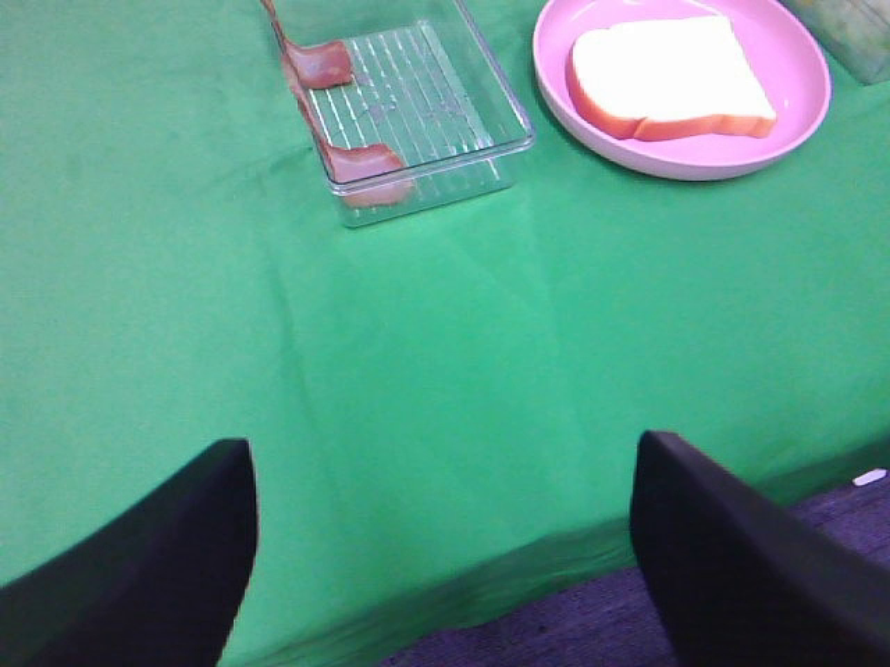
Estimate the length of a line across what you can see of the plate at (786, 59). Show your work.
Actual span ~ 20.2 cm
Edge pixels: (541, 90), (830, 90)
Span in the image = 830 - 541 = 289 px
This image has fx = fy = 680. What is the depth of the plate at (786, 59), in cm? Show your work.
Depth = focal length * actual span / span in the image = 680 * 20.2 / 289 = 47.5 cm
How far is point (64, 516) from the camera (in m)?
0.348
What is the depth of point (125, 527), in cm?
8.7
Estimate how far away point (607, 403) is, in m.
0.390
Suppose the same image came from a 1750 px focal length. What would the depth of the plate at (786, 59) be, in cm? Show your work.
Depth = focal length * actual span / span in the image = 1750 * 20.2 / 289 = 122.3 cm
